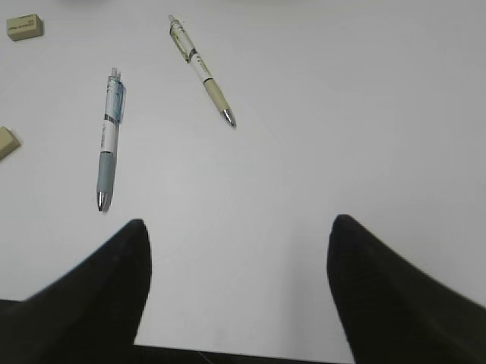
If you extend the line from the eraser seen at (24, 26) through the pen seen at (179, 36) beyond the pen seen at (179, 36), does it keep heading right or left horizontally?
right
Want the eraser seen at (24, 26) closer to the image centre? Push it from which side, left or right?
left
